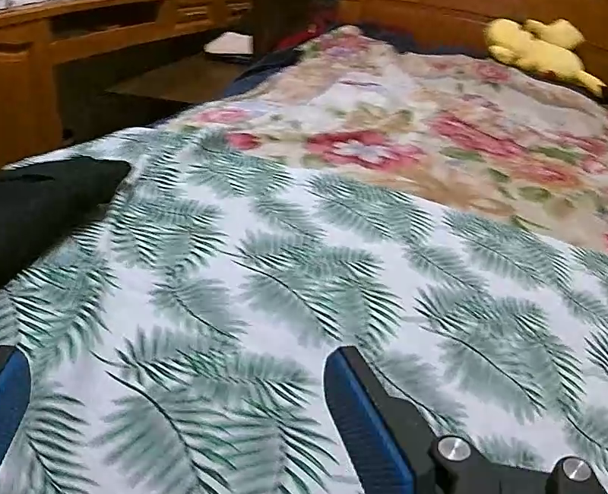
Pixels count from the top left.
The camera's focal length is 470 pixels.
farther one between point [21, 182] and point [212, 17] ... Point [212, 17]
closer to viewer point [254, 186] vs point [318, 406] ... Point [318, 406]
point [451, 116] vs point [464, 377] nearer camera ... Point [464, 377]
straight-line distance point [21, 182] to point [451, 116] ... 92 centimetres
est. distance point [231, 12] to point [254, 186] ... 145 centimetres
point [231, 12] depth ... 174 centimetres
